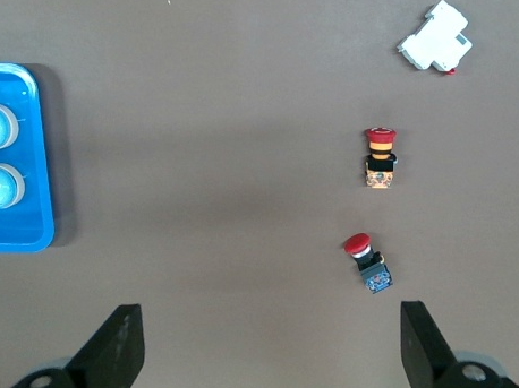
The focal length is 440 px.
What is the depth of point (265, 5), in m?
0.570
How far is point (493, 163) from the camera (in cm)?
59.6
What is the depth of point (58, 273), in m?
0.654
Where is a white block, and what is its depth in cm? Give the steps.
Location: (434, 36)
Opposite edges: (416, 68), (463, 16)
Span in pixels = √((463 - 416)² + (68 - 16)²) = 70 px
Actual span ≈ 8.3 cm
Distance from the camera = focal length · actual span / span in pixels = 440 · 8.3 / 70 = 52.2 cm
